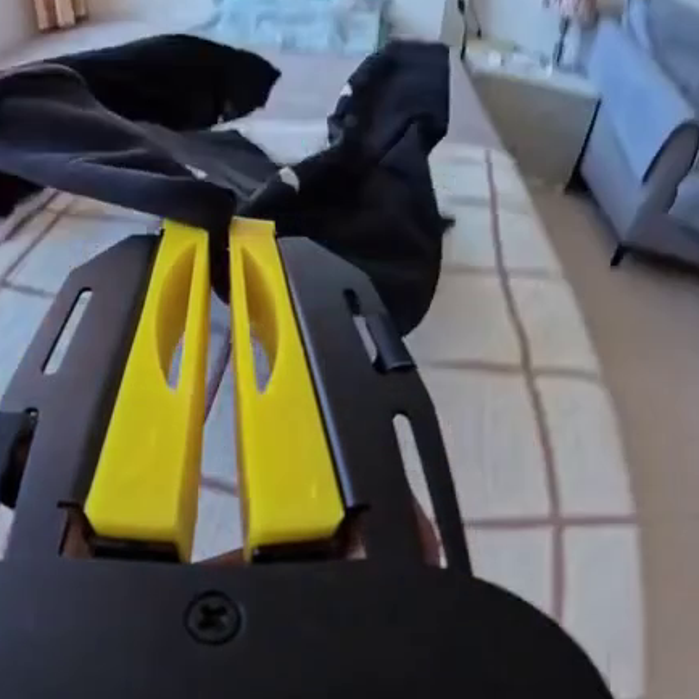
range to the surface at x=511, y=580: 37 cm
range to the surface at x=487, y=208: 78 cm
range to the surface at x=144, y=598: 5 cm
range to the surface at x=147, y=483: 6 cm
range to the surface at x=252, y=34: 146 cm
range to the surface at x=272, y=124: 93 cm
